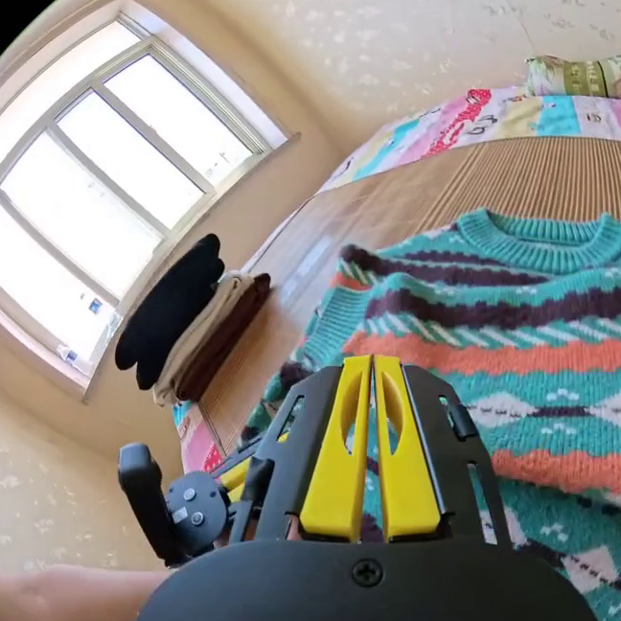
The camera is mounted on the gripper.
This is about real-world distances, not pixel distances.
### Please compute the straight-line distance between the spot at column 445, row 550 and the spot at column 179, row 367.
Looks like 70.1 centimetres.

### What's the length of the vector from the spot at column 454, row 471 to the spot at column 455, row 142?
About 90.8 centimetres apart.

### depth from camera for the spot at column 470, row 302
24.6 centimetres or so.

